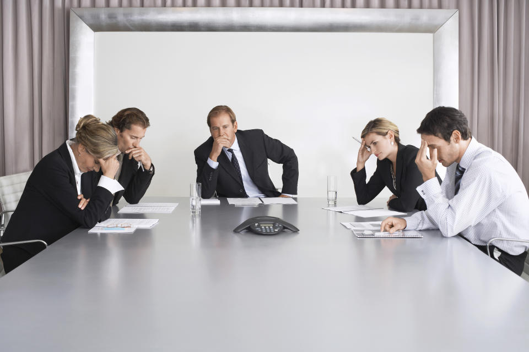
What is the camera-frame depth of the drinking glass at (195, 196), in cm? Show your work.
Edges: (195, 182), (195, 214)
Actual span across the view ≈ 15.6 cm
Span in pixels = 214 − 182 = 32 px
Focal length ≈ 470 px
Distance from the camera = focal length × actual span / span in pixels = 470 × 15.6 / 32 = 229.1 cm
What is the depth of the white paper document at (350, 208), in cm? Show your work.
Edges: (324, 209), (370, 207)
Actual span across the view ≈ 24.7 cm
Span in pixels = √((370 − 324)² + (209 − 207)²) = 46 px
Distance from the camera = focal length × actual span / span in pixels = 470 × 24.7 / 46 = 252.4 cm
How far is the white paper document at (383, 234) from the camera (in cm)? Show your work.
Edges: (353, 233), (421, 234)
Actual span across the view ≈ 25.6 cm
Span in pixels = √((421 − 353)² + (234 − 233)²) = 68 px
Distance from the camera = focal length × actual span / span in pixels = 470 × 25.6 / 68 = 176.9 cm
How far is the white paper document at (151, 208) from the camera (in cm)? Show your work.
Edges: (121, 208), (175, 207)
Actual span across the view ≈ 29.2 cm
Span in pixels = √((175 − 121)² + (208 − 207)²) = 54 px
Distance from the camera = focal length × actual span / span in pixels = 470 × 29.2 / 54 = 254.1 cm
